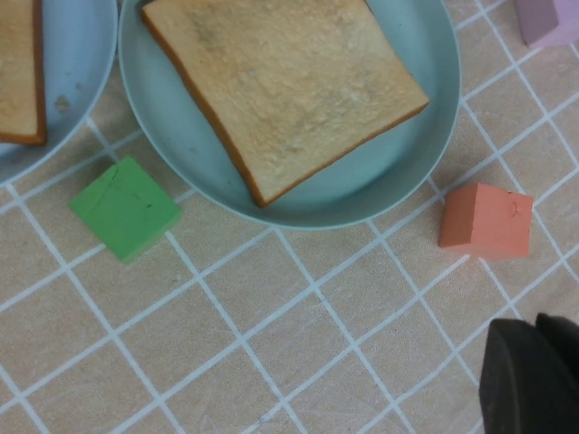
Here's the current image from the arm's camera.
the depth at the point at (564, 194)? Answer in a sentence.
The point at (564, 194) sits about 0.344 m away.
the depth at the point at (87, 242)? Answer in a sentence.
The point at (87, 242) sits about 0.276 m away.
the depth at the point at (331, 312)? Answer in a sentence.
The point at (331, 312) sits about 0.299 m away.
